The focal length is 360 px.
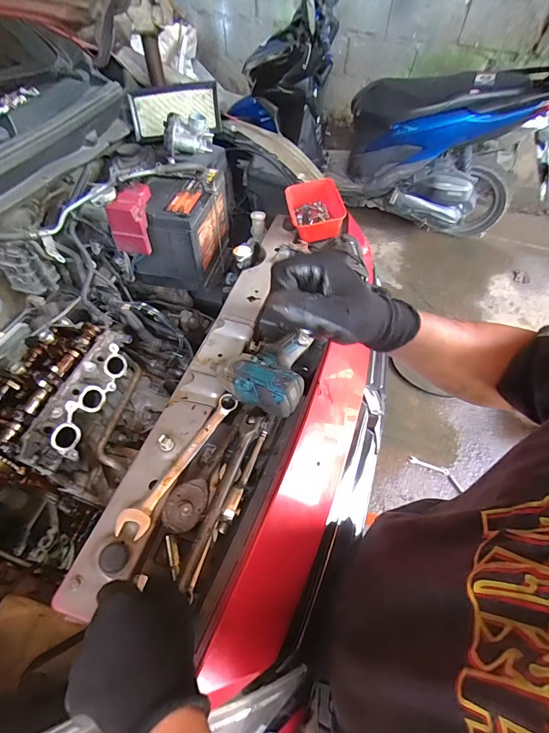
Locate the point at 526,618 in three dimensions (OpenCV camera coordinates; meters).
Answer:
(0.130, 0.131, 0.188)

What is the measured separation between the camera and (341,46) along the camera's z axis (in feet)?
6.819

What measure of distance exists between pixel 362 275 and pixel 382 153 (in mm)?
1431

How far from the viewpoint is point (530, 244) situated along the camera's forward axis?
83.72 inches

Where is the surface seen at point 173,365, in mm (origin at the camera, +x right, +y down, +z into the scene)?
(-258, -3, 927)

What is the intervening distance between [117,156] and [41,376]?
0.694 meters

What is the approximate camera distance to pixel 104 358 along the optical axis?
0.732 metres

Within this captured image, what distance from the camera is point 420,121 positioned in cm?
162.3

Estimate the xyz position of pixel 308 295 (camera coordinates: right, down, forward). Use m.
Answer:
(0.027, -0.056, 0.286)

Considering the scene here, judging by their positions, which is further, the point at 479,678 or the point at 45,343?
the point at 45,343

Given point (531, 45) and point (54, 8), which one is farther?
point (531, 45)

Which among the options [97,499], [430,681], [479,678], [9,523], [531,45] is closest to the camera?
[479,678]

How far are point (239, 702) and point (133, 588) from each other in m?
0.179

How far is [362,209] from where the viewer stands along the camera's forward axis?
226.5cm

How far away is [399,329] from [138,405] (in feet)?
2.369

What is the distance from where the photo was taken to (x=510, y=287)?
1932 millimetres

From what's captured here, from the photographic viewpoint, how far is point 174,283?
3.056 feet

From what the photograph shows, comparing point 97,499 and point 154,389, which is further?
point 154,389

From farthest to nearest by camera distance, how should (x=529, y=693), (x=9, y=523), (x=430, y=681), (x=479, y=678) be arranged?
(x=9, y=523)
(x=430, y=681)
(x=479, y=678)
(x=529, y=693)

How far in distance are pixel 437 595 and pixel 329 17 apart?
2.182 m

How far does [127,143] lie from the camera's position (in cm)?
104.4

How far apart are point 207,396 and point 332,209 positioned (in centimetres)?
57.0

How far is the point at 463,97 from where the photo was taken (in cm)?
149.7
